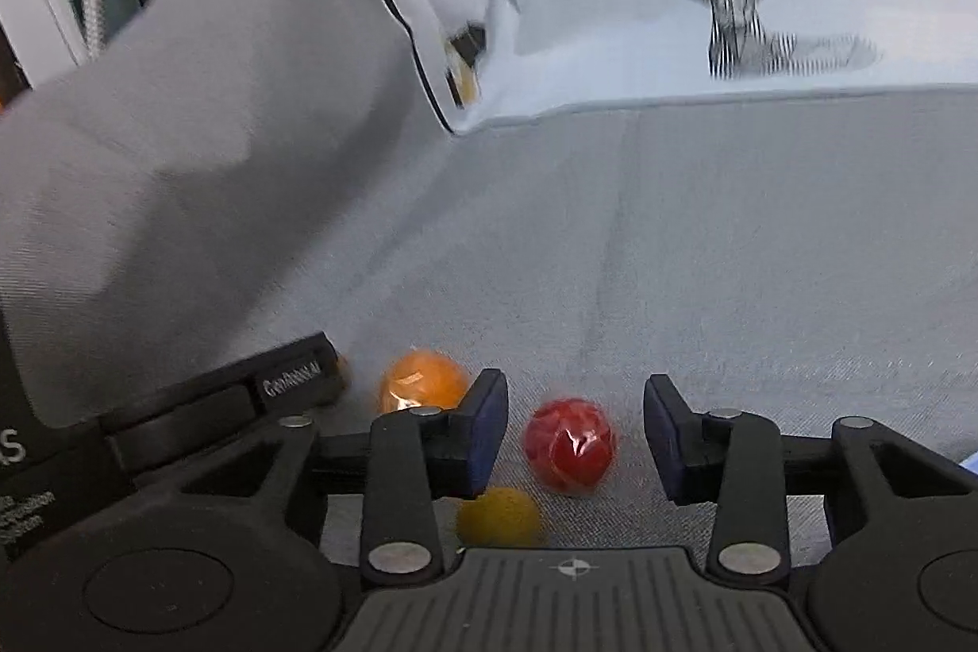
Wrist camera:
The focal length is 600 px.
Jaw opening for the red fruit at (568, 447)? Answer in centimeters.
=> 3.1 cm.
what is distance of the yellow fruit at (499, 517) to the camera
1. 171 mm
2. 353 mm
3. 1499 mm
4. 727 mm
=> 1.
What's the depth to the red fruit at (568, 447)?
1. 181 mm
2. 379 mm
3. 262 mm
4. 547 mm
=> 1.
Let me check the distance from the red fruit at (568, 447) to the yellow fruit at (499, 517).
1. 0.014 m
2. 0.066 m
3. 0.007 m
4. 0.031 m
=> 4.
